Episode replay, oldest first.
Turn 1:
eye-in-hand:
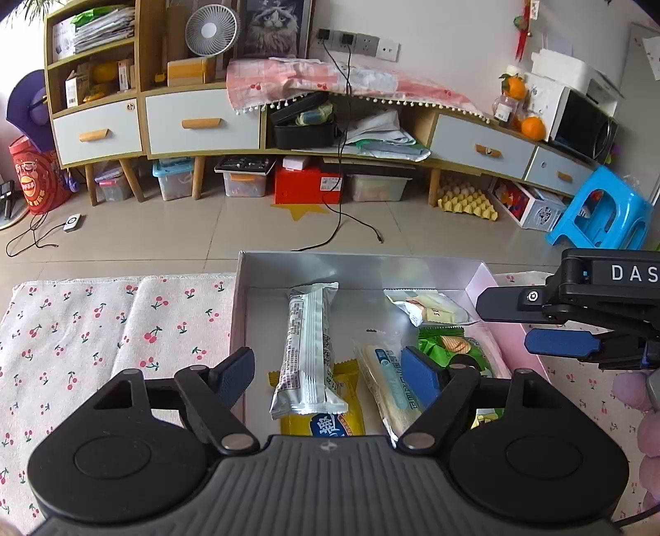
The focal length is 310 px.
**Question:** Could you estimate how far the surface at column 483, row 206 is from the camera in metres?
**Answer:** ~1.134 meters.

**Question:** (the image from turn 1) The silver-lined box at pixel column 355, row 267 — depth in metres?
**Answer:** ~0.282 meters.

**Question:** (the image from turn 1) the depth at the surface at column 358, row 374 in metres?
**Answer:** ~0.213 meters.

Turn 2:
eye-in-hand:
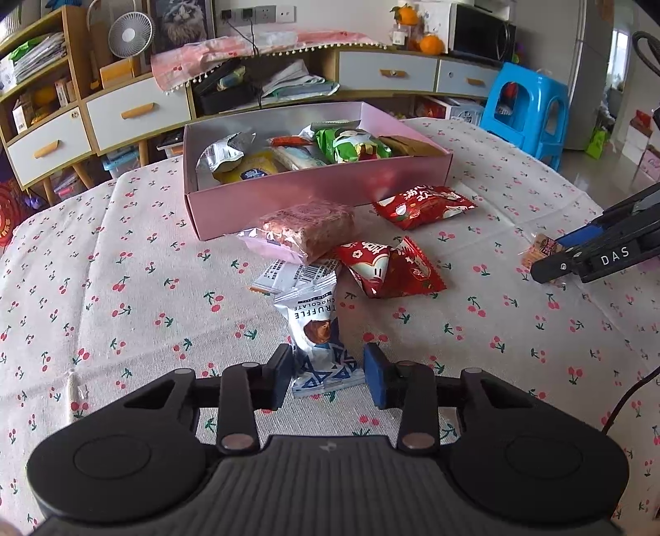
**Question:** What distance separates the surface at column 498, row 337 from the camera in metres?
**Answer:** ~0.175 meters.

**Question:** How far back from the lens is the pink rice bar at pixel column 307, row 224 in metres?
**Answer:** ~0.184 meters.

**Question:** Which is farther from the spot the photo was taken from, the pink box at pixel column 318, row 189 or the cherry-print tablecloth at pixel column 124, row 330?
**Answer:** The pink box.

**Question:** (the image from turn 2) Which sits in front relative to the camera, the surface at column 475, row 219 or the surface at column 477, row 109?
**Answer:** The surface at column 475, row 219.

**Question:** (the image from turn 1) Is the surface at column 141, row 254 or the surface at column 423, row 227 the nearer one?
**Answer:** The surface at column 141, row 254.

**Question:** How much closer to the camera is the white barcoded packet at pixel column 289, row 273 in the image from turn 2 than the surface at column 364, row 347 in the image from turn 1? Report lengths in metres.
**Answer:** 0.048 meters.

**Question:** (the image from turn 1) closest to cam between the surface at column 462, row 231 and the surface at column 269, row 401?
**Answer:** The surface at column 269, row 401.

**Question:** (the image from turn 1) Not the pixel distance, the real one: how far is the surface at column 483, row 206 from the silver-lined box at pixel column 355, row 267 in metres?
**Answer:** ~1.096 meters.

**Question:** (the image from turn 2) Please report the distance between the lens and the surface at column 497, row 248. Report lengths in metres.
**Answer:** ~0.236 meters.

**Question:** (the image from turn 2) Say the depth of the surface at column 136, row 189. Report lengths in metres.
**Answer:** ~0.300 meters.

